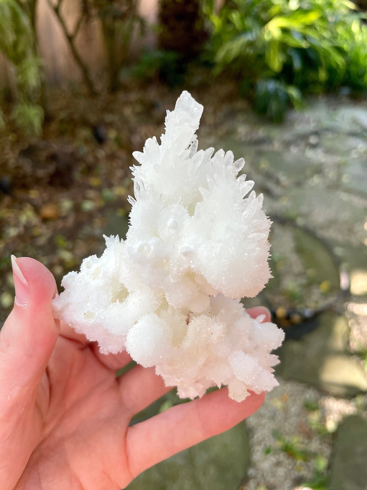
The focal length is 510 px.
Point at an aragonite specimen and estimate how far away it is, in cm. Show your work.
Location: (182, 270)
Opposite edges: (182, 94), (182, 395)
Span in pixels = 395 − 94 = 301 px
Real span ≈ 11.0 cm
Depth = focal length × real span ÷ span in pixels = 510 × 11.0 ÷ 301 = 18.6 cm
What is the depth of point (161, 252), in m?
0.181
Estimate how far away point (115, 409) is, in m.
0.236
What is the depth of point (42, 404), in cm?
21.5
